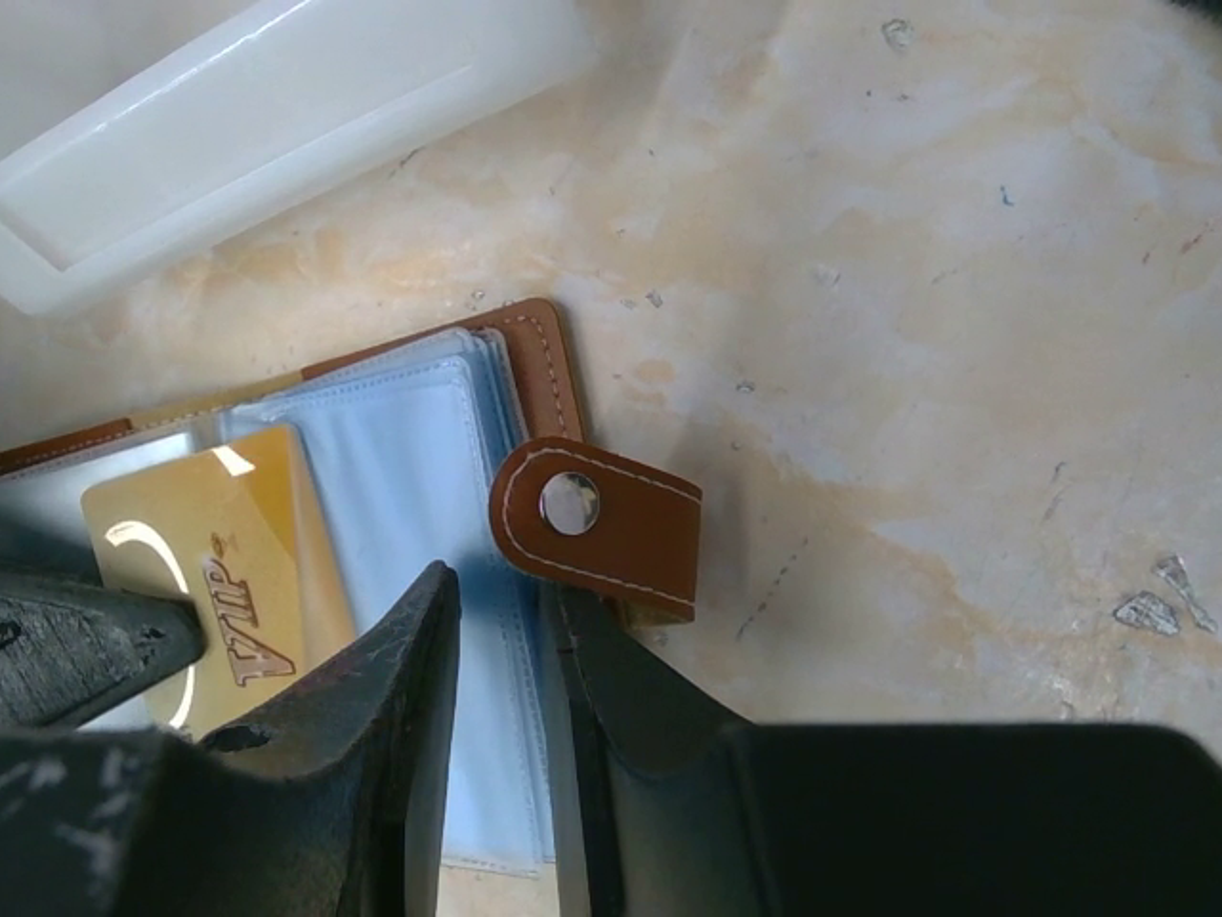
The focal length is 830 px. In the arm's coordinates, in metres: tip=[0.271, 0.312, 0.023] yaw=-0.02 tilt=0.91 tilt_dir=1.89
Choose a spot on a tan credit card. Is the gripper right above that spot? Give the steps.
Tan credit card: at (205, 524)
Spot straight below the gripper: (503, 577)
Error right in the picture ~ -0.068 m
Error up in the picture ~ 0.007 m
Picture right, in the arm's axes = (cos(yaw), sin(yaw)) = (cos(-0.02), sin(-0.02)) = (1.000, -0.020)
Picture up, in the arm's axes = (-sin(yaw), cos(yaw)) = (0.020, 1.000)
Move = error right * picture right + error up * picture up = -0.068 * (1.000, -0.020) + 0.007 * (0.020, 1.000) = (-0.068, 0.008) m
Goal = tip + move = (0.271, 0.312) + (-0.068, 0.008) = (0.203, 0.320) m
Distance to move = sqrt((-0.068)**2 + 0.008**2) = 0.068 m
Lined up (within 0.02 m)? 0.068 >= 0.02, so no
